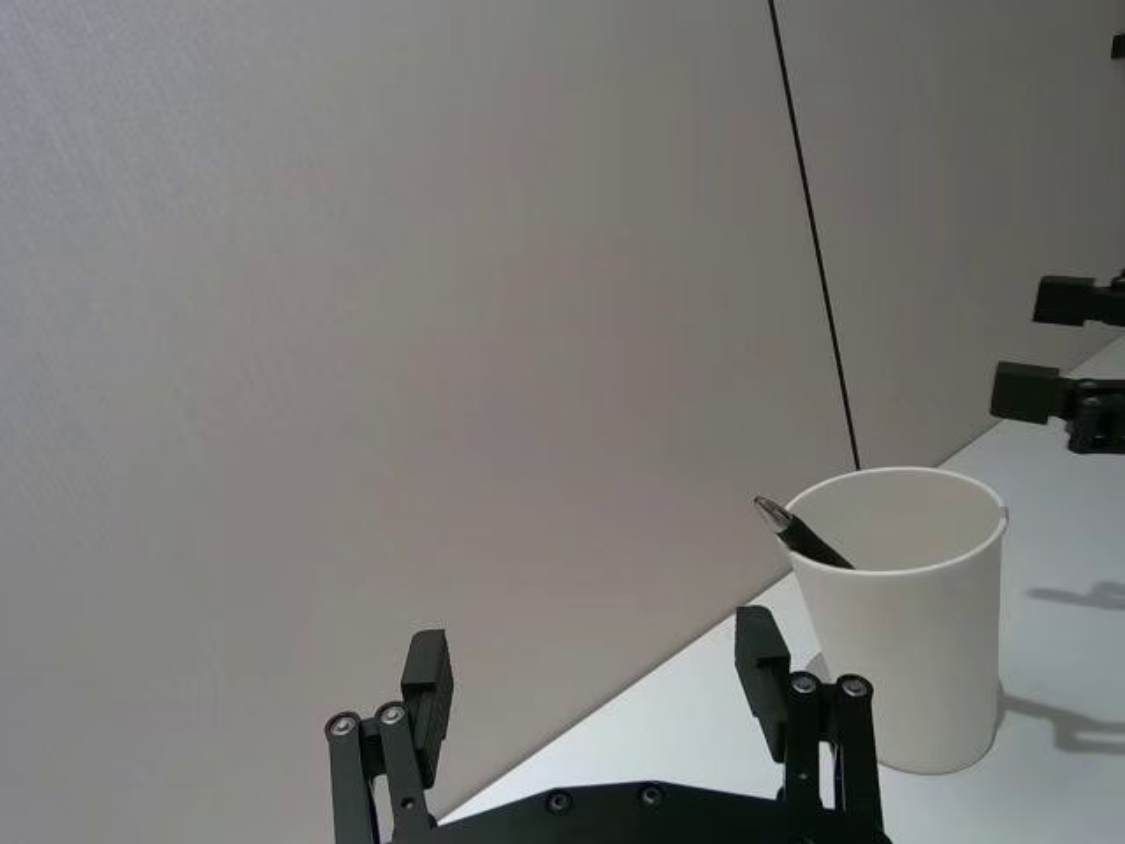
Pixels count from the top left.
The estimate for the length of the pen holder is 13 centimetres.
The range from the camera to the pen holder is 26 centimetres.
